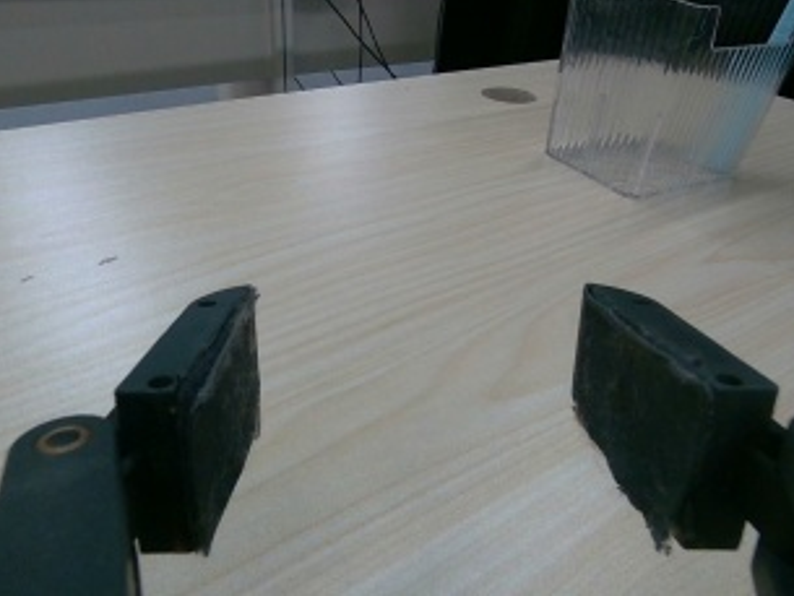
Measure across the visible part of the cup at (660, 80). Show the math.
Real span ~ 12.4 cm
Edges: (559, 65), (770, 98)
Span in pixels = sqrt((770 - 559)**2 + (98 - 65)**2) = 214 px
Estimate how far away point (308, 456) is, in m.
0.17
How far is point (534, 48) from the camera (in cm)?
136.0
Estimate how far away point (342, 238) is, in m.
0.28
